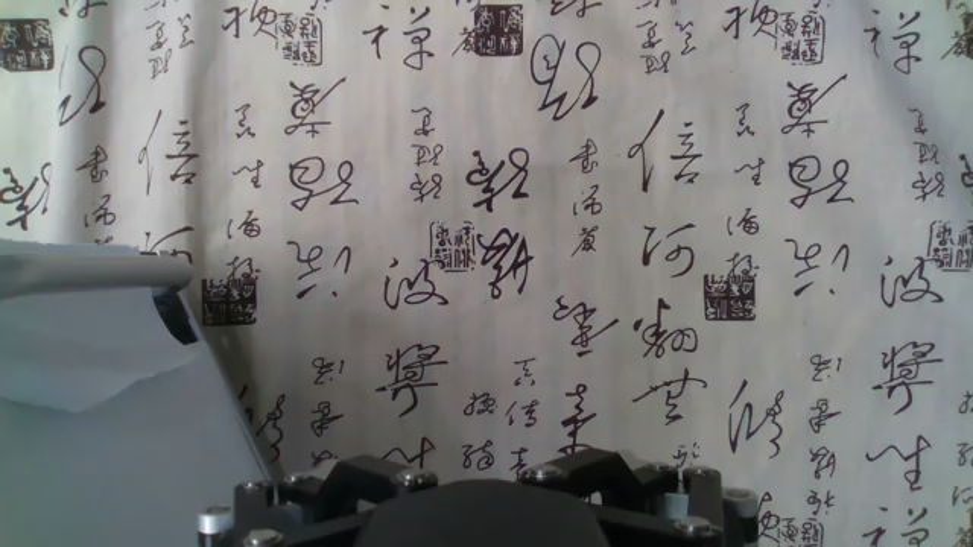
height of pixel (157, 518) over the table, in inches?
5.7 inches
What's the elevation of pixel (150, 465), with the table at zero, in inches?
5.5 inches
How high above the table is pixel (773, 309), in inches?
0.0 inches
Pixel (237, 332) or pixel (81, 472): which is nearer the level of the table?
pixel (237, 332)
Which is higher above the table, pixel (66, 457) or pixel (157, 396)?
pixel (66, 457)
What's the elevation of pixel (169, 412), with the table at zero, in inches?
4.5 inches
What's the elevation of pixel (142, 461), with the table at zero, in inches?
5.7 inches
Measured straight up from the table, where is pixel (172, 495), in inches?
5.1 inches
